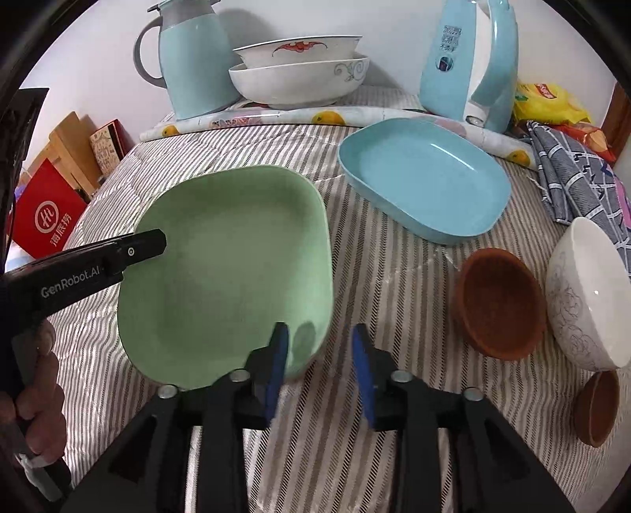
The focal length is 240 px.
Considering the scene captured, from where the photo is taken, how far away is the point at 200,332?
141 mm

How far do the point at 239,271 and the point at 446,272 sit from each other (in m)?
0.144

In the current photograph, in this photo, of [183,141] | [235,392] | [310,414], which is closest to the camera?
[235,392]

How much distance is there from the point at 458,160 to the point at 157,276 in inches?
11.33

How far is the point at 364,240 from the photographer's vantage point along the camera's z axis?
6.74 inches

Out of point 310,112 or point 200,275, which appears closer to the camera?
point 200,275

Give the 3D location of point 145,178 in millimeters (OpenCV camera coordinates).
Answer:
(-234, -121, 243)

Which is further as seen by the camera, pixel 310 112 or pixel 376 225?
pixel 310 112

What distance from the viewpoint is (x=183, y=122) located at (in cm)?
27.0

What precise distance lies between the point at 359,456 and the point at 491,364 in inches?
3.96

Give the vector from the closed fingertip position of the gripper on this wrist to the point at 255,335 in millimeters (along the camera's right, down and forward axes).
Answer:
(-41, 4, 11)

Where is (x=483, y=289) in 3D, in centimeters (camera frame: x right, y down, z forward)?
(10.6, 1.4, 13.3)

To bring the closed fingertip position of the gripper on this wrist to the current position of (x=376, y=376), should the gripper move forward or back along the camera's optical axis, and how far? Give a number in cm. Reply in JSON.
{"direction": "back", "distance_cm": 5.3}

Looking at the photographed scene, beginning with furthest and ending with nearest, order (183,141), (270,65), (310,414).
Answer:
(183,141)
(270,65)
(310,414)

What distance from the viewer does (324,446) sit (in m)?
0.108

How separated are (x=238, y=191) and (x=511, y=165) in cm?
31.9

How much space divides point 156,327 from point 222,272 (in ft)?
0.204

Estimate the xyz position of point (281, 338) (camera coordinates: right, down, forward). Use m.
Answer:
(-0.017, 0.030, 0.102)

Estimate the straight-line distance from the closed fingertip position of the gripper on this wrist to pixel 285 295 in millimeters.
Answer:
36

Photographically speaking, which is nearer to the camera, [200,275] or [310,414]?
[310,414]

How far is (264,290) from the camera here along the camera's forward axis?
151 millimetres

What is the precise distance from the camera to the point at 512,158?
0.688ft

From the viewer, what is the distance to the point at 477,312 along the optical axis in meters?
0.132

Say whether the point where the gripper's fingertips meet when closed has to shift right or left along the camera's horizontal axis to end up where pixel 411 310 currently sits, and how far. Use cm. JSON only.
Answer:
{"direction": "right", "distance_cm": 5.6}

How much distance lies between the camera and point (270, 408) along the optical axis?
68mm

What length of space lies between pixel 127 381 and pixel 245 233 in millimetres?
149

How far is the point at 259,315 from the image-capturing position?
0.478 ft
